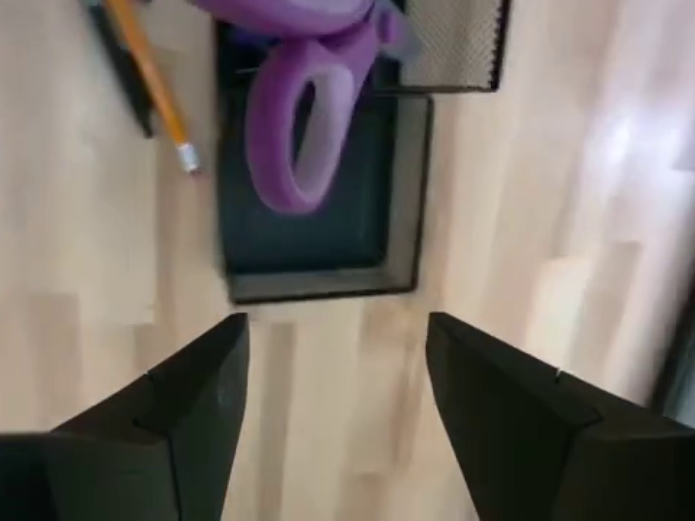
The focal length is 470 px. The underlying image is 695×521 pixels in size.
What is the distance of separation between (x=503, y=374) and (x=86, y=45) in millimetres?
253

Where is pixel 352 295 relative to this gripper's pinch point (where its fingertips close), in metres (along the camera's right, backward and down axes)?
(0.003, -0.205, 0.005)

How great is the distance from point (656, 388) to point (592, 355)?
7.9 centimetres

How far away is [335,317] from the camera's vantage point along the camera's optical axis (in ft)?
1.052

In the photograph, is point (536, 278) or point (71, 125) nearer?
point (71, 125)

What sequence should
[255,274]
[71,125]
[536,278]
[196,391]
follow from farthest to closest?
[536,278], [255,274], [71,125], [196,391]

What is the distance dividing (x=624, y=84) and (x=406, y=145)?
164mm

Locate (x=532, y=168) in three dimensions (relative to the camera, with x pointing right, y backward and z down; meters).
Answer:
(0.126, -0.335, -0.063)

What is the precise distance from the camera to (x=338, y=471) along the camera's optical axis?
363 millimetres

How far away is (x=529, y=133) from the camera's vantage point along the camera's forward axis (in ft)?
1.069

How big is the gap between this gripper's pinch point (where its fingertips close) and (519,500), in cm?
4.8

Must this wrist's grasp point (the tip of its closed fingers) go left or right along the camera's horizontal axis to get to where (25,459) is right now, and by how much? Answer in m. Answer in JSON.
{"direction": "left", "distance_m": 0.024}

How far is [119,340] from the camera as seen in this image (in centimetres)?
27.8

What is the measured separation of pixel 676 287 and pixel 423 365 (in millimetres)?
227

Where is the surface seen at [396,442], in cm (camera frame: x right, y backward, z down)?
(3.7, -37.2, 14.2)

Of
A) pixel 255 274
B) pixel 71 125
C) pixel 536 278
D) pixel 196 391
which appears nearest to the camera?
pixel 196 391

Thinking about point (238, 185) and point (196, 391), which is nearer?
point (196, 391)

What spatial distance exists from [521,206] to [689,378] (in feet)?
0.748

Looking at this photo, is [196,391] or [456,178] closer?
[196,391]

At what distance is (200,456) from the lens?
6.8 cm

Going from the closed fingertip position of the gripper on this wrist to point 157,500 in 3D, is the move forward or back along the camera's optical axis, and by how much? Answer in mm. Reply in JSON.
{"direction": "back", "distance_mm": 57}

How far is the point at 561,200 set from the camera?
35.1cm

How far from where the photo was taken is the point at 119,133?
0.244m

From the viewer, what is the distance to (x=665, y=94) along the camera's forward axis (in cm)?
35.0

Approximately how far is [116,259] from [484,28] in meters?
0.261

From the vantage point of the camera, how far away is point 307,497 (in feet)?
1.185

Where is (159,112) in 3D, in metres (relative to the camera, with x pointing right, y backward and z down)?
(-0.102, -0.248, -0.081)
